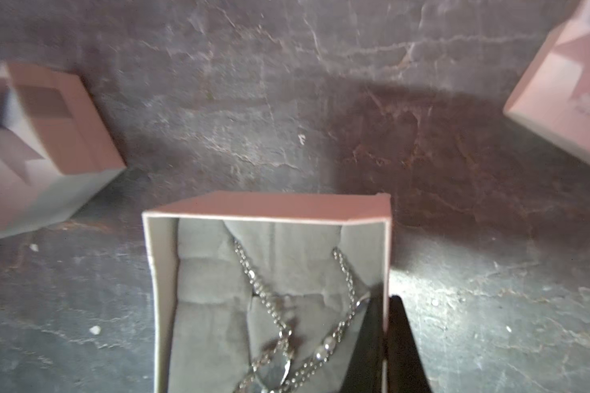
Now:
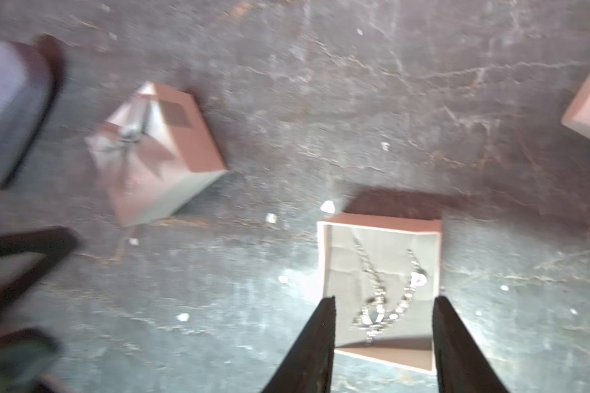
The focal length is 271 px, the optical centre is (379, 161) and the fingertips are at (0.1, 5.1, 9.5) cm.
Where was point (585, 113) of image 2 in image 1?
[526, 102]
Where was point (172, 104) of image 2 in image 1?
[42, 89]
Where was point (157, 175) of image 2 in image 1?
[23, 178]
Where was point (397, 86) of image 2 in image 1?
[313, 66]
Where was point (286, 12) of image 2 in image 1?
out of view
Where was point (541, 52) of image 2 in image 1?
[482, 22]
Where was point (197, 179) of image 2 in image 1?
[80, 180]
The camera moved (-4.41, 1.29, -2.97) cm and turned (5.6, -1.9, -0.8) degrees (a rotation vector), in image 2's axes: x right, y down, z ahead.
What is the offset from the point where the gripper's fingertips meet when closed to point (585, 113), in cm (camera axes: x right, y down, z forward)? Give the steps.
Match in image 1: (526, 102)
Lens distortion: small
Corrected for the turn = (526, 102) rotated by (-5.6, 1.9, 0.8) degrees = (536, 131)
Disparity in x = 536 - 585 = -49 px
Pixels from centre = 536 - 379 = 157 px
Depth = (focal length * move right - pixels from centre * move ahead) / disparity = (271 * (-4.41) - 157 * (-2.97)) / (-49) = (-1195.11 - (-466.29)) / (-49) = -728.82 / (-49) = 14.9 cm
Right of the camera ≈ 11.3 cm
Down from the camera ≈ -2.5 cm
From the fingertips = (right, down, depth) - fingertips = (11.3, -2.5, 14.9) - (0.1, 5.1, 9.5) = (11.2, -7.6, 5.4) cm
Between the fingers? no
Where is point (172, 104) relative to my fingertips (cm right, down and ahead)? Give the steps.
Match in image 1: (42, 89)
Lens distortion: small
Corrected for the turn = (42, 89) rotated by (-5.6, 1.9, 0.8) degrees = (71, 115)
Disparity in x = 71 - 172 = -101 px
Pixels from centre = 71 - 379 = -308 px
Depth = (focal length * move right - pixels from centre * move ahead) / disparity = (271 * (-4.41) - (-308) * (-2.97)) / (-101) = (-1195.11 - 914.76) / (-101) = -2109.87 / (-101) = 20.9 cm
Right of the camera ≈ -16.0 cm
Down from the camera ≈ -4.1 cm
From the fingertips = (right, down, depth) - fingertips = (-16.0, -4.1, 20.9) - (0.1, 5.1, 9.5) = (-16.1, -9.2, 11.4) cm
Between the fingers? no
